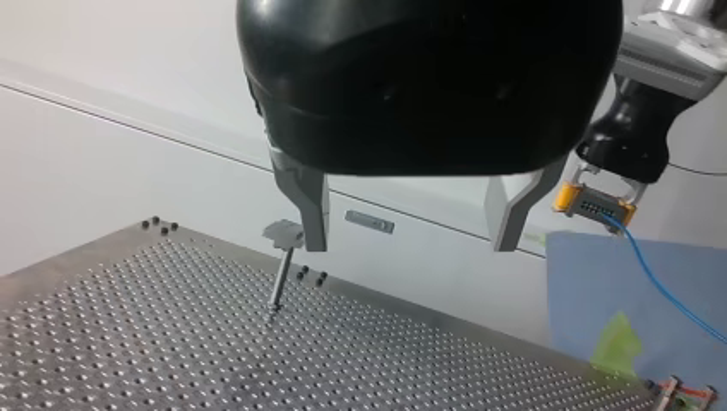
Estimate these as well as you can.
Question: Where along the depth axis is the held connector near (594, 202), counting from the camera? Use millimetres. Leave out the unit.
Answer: 454

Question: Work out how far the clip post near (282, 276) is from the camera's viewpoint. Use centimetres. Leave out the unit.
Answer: 62.9

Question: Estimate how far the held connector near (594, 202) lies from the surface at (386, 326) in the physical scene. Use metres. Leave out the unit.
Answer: 0.326

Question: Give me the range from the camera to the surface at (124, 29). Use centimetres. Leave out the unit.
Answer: 142.7

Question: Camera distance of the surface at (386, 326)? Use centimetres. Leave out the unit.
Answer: 68.3

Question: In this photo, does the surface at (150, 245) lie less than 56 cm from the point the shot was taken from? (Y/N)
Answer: N

